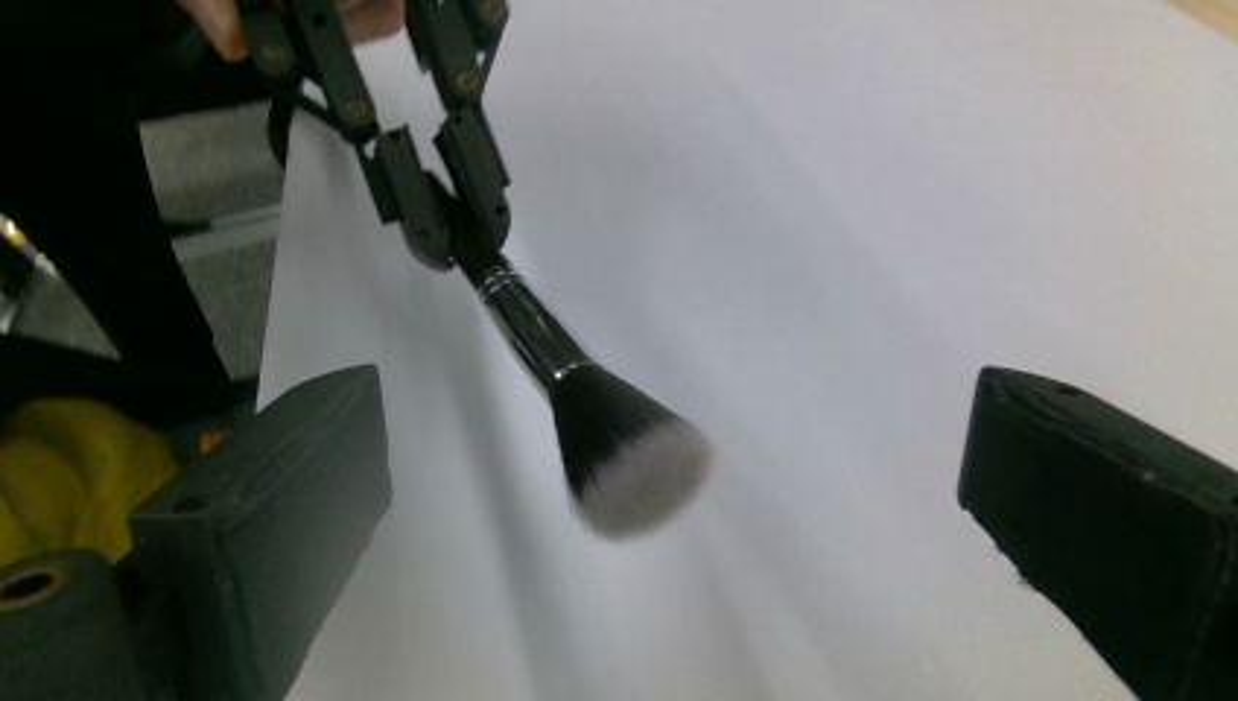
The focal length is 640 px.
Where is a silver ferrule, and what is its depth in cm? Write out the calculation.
Location: (553, 357)
Edge pixels: (509, 342), (547, 310)
Apparent span = √((547 − 509)² + (342 − 310)²) = 50 px
True span ≈ 1.1 cm
Distance from the camera = focal length × true span ÷ apparent span = 640 × 1.1 ÷ 50 = 14.1 cm
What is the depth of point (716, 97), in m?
0.33
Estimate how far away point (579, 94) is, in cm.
34.2
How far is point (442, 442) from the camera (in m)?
0.22
